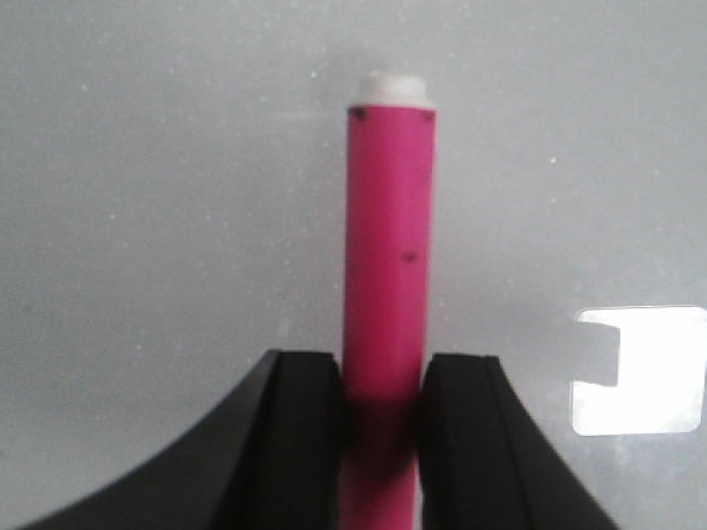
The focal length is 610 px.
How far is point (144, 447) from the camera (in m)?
0.169
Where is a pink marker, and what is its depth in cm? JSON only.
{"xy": [391, 120], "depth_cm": 9.4}
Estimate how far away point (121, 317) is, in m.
0.160
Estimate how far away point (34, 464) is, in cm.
17.0
